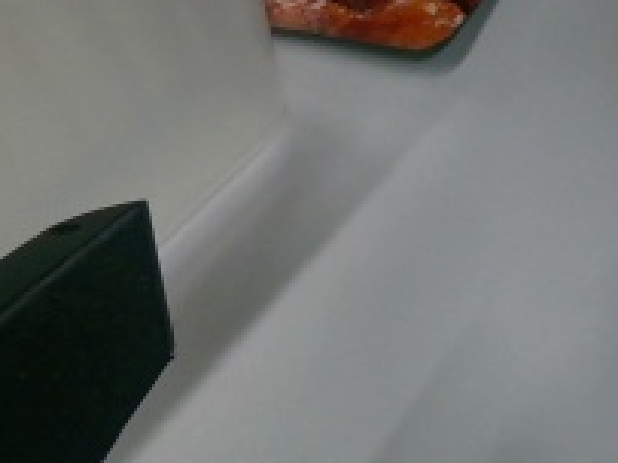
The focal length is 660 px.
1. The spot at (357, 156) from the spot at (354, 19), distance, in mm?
Approximately 56 mm.
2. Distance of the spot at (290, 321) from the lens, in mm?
Approximately 169 mm.
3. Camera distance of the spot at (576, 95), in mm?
Approximately 189 mm.
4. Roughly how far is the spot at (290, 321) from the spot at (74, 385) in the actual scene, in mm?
Approximately 93 mm.
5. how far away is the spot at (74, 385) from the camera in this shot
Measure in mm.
Approximately 78 mm.
